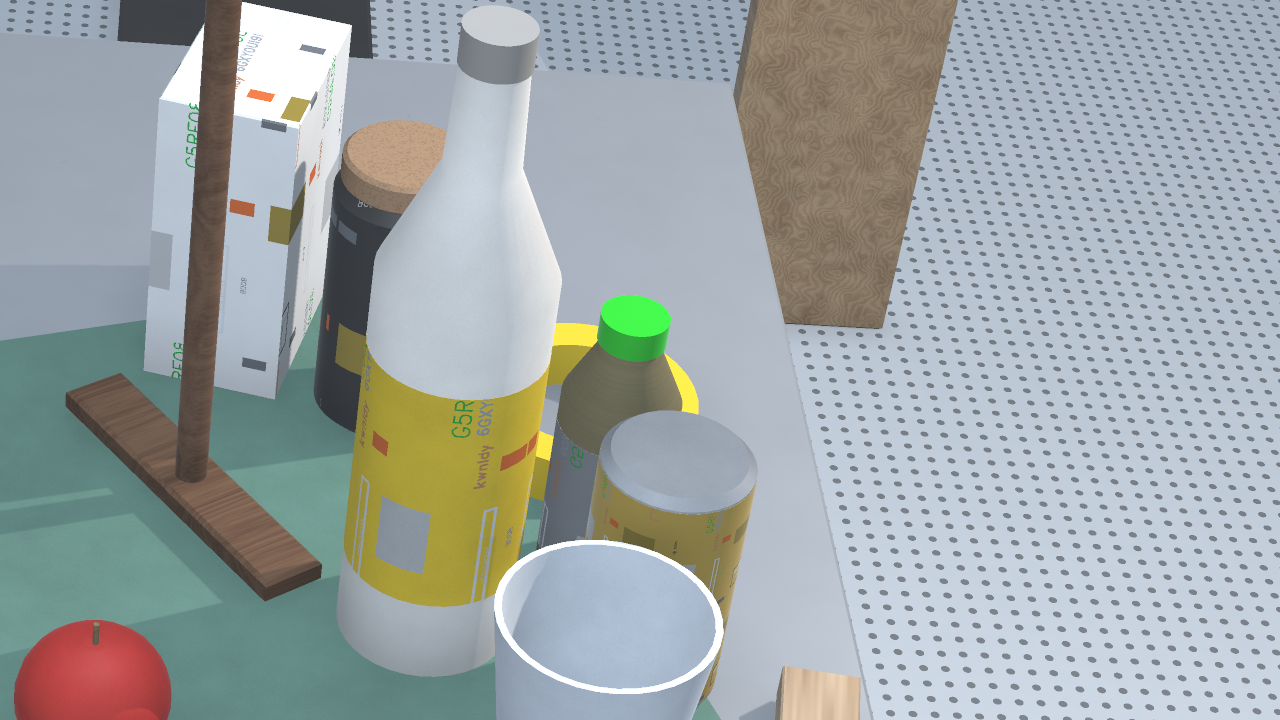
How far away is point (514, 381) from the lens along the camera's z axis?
1.24 metres

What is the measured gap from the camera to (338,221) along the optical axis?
139.2 cm

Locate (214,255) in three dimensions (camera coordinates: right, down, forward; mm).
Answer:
(-181, -44, 1317)

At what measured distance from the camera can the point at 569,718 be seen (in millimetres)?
1189

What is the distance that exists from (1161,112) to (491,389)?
2.39m

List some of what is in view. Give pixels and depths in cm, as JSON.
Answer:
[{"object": "box", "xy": [261, 197], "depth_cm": 139.9}]

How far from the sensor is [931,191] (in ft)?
10.87

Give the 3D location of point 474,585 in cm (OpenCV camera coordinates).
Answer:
(-7.0, 9.5, 130.1)

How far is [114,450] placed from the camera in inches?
55.57

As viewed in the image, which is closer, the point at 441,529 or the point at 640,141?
the point at 441,529

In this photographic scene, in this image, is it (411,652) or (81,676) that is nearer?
(81,676)

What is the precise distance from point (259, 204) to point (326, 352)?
3.12 inches

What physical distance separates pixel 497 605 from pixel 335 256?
0.26 m

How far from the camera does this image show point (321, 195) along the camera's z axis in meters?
1.47

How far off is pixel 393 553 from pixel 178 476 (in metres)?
0.15

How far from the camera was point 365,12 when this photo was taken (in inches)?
114.41

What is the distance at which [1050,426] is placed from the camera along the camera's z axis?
300.2 centimetres
